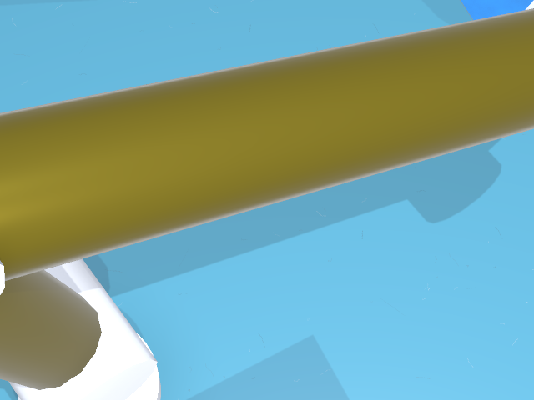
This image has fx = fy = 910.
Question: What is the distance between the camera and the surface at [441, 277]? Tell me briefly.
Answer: Estimated at 61.7 centimeters.

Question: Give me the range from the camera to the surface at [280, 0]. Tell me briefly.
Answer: 69.6 centimeters from the camera.

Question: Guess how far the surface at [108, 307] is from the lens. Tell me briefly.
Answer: 44.9 centimeters from the camera.

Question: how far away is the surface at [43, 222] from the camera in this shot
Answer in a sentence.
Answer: I'd estimate 25.6 centimeters.

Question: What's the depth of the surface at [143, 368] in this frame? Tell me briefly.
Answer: 44.8 centimeters, roughly.

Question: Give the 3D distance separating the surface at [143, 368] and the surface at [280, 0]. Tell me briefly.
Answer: Approximately 34.9 centimeters.

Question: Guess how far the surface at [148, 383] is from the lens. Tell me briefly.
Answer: 54.2 centimeters or so.

